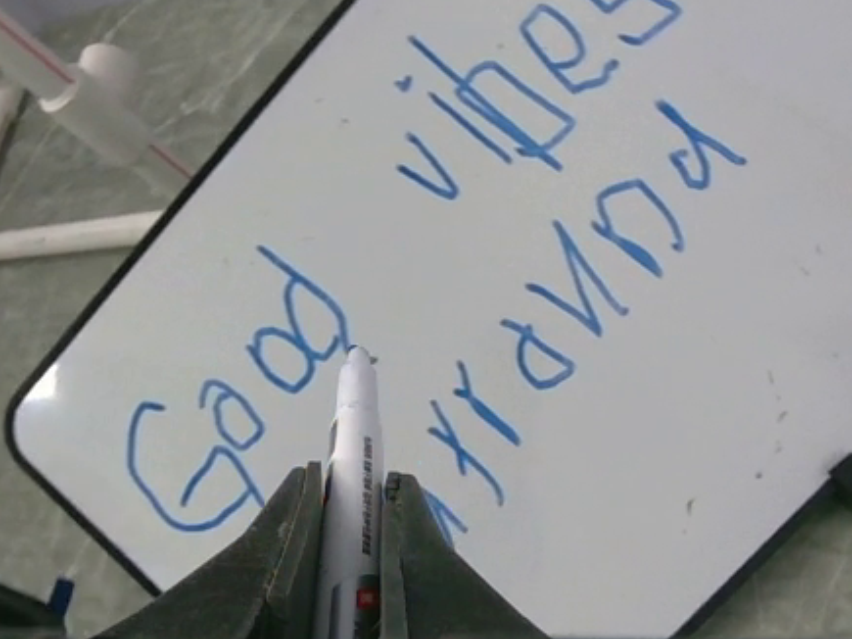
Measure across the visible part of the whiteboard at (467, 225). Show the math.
Physical size ≈ 29.4 cm
Edge pixels: (287, 73), (801, 508)
Size in the image = √((801 - 287)² + (508 - 73)²) = 673 px
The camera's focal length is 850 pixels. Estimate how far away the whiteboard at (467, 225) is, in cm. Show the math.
Distance from the camera = focal length · physical size / size in the image = 850 · 29.4 / 673 = 37.1 cm
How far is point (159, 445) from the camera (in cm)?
39.7
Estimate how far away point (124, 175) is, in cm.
75.1
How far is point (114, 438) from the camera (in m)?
0.40
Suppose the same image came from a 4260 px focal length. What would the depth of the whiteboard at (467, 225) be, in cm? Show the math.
Distance from the camera = focal length · physical size / size in the image = 4260 · 29.4 / 673 = 186.1 cm
